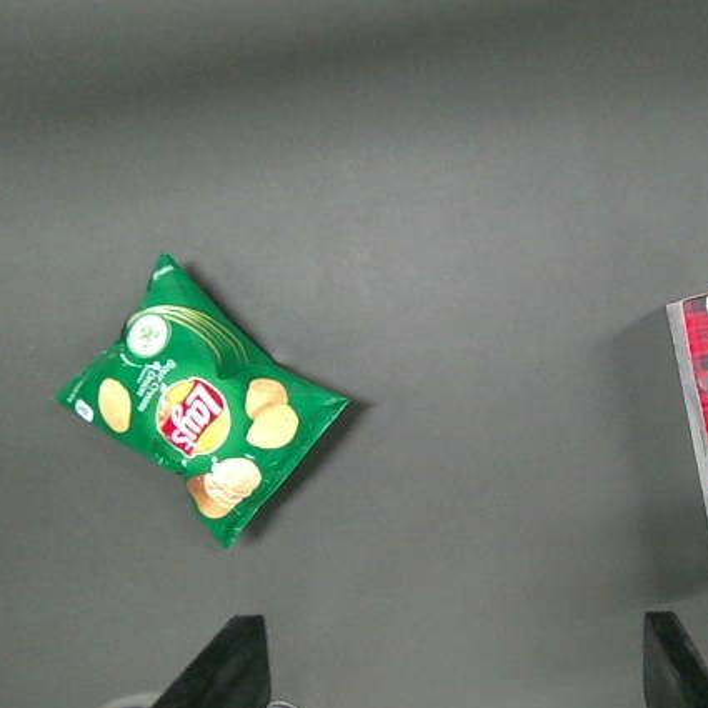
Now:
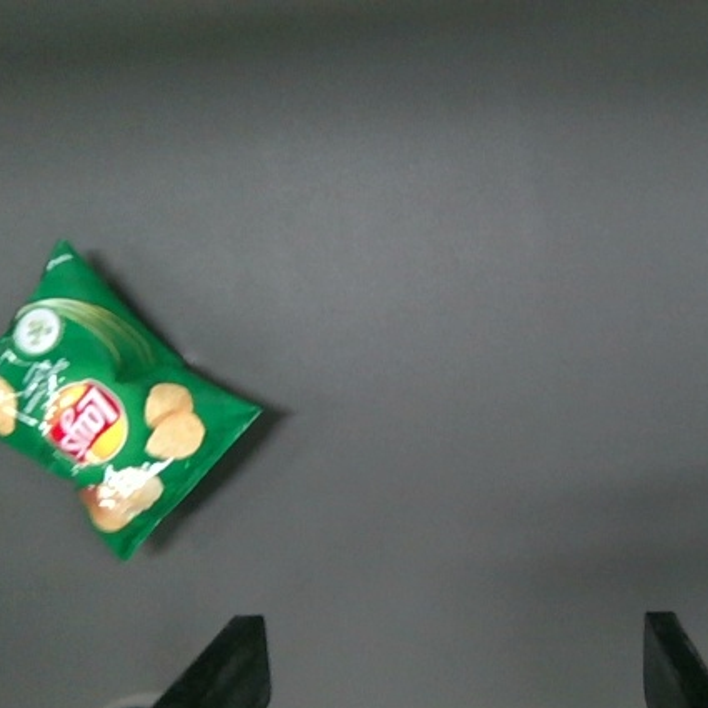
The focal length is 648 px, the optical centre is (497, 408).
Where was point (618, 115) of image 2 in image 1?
[672, 106]
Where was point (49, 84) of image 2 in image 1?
[150, 115]
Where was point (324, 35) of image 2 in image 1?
[393, 52]
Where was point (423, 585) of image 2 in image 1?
[503, 563]
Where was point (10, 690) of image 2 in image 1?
[127, 671]
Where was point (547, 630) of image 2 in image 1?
[624, 604]
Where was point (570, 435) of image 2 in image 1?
[638, 413]
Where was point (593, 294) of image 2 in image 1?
[655, 276]
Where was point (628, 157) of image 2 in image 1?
[683, 145]
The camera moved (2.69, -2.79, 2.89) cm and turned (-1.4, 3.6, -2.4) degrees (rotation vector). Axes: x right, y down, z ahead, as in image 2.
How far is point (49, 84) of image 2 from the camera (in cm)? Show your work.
In image 1: (150, 115)
Lens distortion: small
With the camera's turn undone = (150, 115) rotated by (1.4, -3.6, 2.4) degrees = (105, 69)
Shift in x = 105 - 49 = 56 px
Pixels from centre = 105 - 497 = -392 px
Depth = (focal length * move right - pixels from centre * move ahead) / shift = (648 * 2.69 - (-392) * 2.89) / 56 = (1743.12 - (-1132.88)) / 56 = 2876 / 56 = 51.4 cm
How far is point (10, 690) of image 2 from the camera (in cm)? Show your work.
In image 1: (127, 671)
Lens distortion: small
With the camera's turn undone = (127, 671) rotated by (1.4, -3.6, 2.4) degrees = (64, 646)
Shift in x = 64 - 10 = 54 px
Pixels from centre = 64 - 497 = -433 px
Depth = (focal length * move right - pixels from centre * move ahead) / shift = (648 * 2.69 - (-433) * 2.89) / 54 = (1743.12 - (-1251.37)) / 54 = 2994.49 / 54 = 55.5 cm
